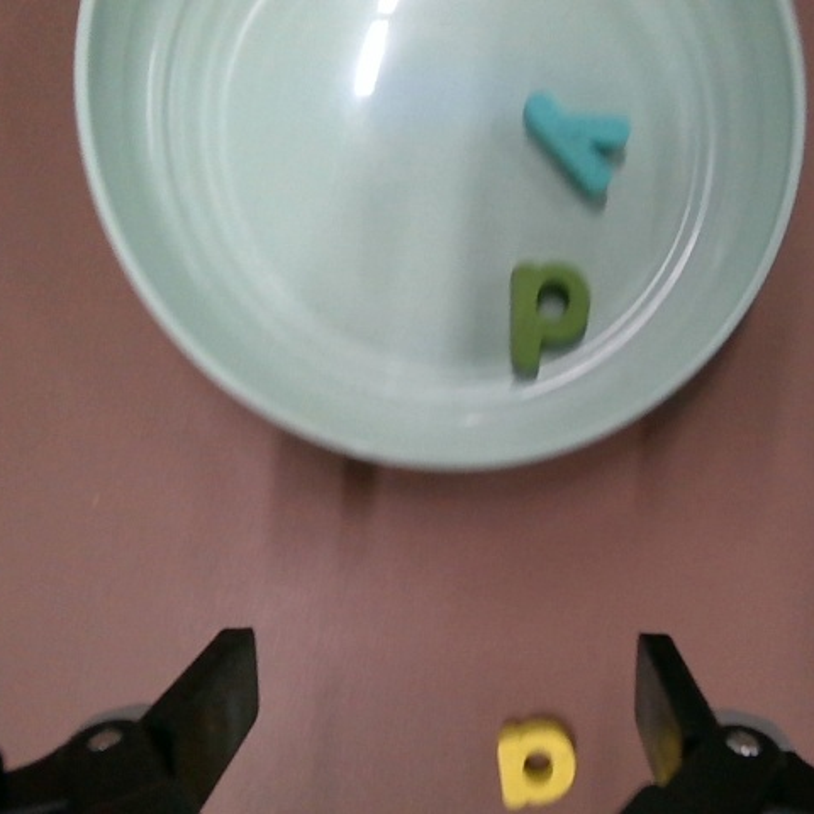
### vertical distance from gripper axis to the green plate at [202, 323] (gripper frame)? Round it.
Looks like 0.08 m up.

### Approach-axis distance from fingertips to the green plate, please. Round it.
About 0.03 m along the axis.

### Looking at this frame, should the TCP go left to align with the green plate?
Yes.

